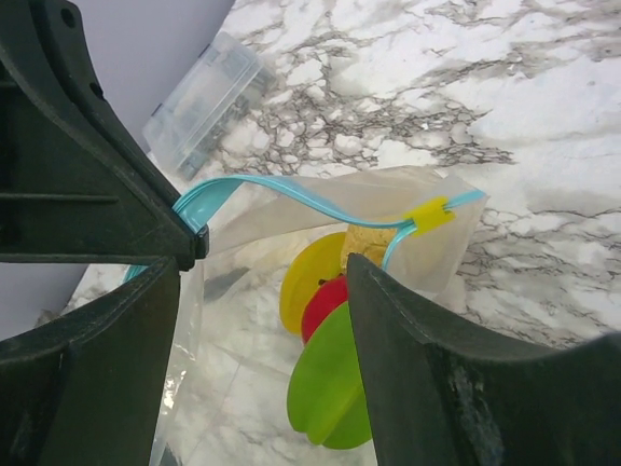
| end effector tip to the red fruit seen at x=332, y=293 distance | 14.6 centimetres |
